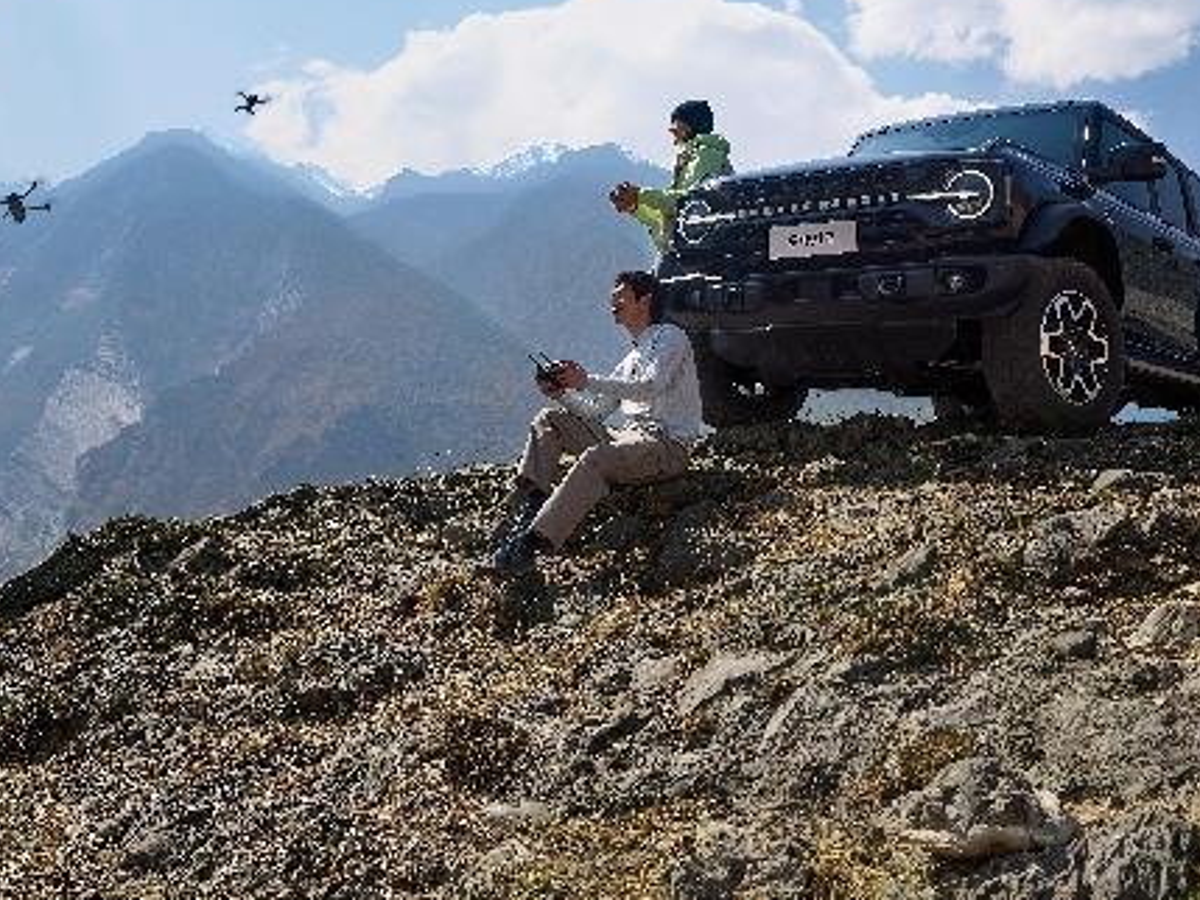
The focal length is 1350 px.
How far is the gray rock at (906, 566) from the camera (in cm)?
487.5
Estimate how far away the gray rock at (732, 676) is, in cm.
436.7
